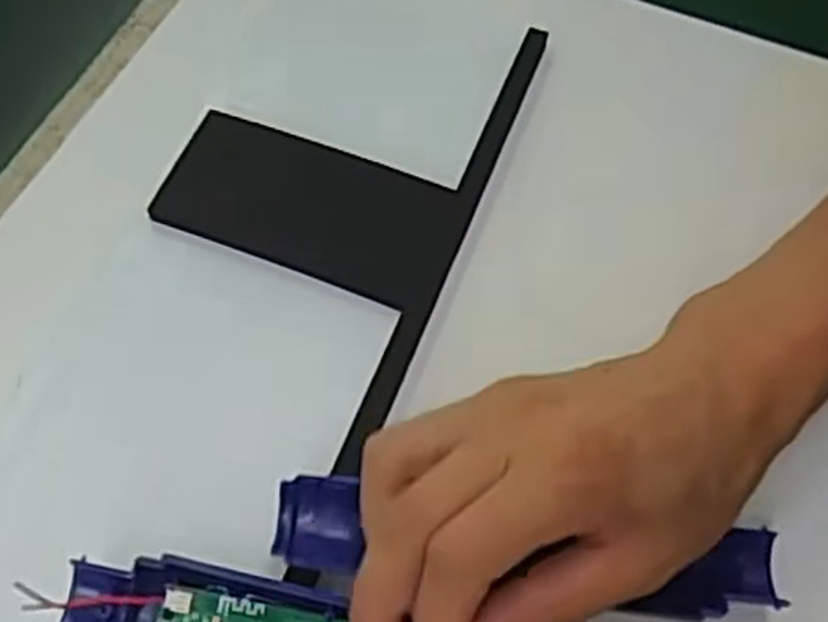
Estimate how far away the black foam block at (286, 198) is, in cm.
41.9
